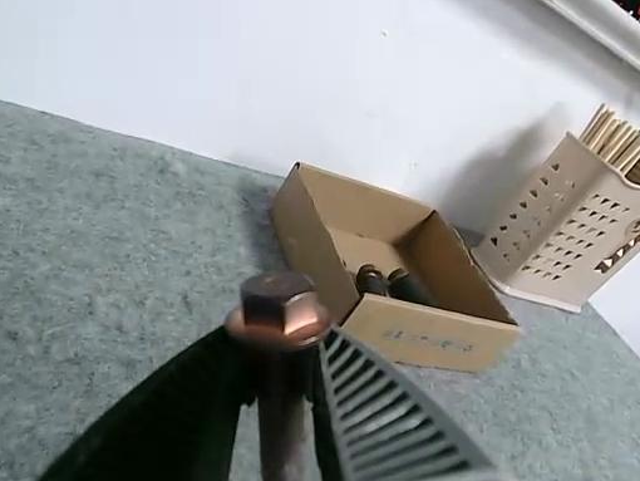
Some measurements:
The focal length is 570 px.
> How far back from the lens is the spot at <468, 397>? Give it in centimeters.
40.9 centimeters
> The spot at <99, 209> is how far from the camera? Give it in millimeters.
357 millimeters
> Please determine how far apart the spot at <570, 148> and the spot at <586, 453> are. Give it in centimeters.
27.2 centimeters
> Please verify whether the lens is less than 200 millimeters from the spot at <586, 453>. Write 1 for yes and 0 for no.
0
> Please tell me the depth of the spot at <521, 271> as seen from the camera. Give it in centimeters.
57.0 centimeters
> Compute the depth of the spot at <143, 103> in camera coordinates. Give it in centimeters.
43.4 centimeters
